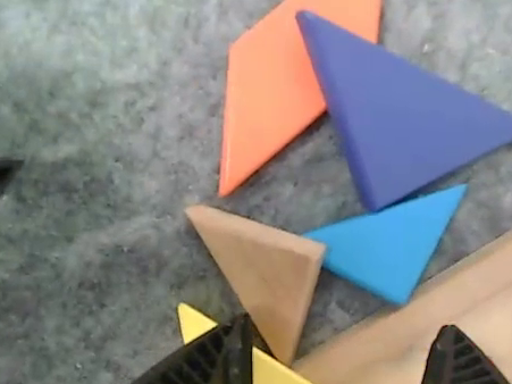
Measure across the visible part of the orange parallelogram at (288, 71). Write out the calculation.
True size ≈ 2.8 cm
Opposite edges: (251, 28), (324, 113)
Size in pixels = √((324 − 251)² + (113 − 28)²) = 112 px
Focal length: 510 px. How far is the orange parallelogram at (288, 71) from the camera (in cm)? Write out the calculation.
Depth = focal length × true size ÷ size in pixels = 510 × 2.8 ÷ 112 = 12.8 cm
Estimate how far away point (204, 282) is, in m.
0.137
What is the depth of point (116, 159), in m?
0.131
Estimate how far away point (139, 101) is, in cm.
13.1
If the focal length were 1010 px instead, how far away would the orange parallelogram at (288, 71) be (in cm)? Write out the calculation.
Depth = focal length × true size ÷ size in pixels = 1010 × 2.8 ÷ 112 = 25.2 cm
